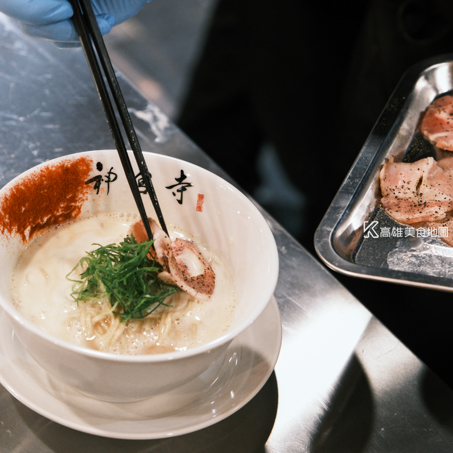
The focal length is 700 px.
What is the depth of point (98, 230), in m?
0.554
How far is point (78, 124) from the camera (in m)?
0.715
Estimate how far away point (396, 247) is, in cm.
60.9
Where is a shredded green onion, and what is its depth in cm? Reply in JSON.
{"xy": [123, 279], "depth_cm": 48.3}
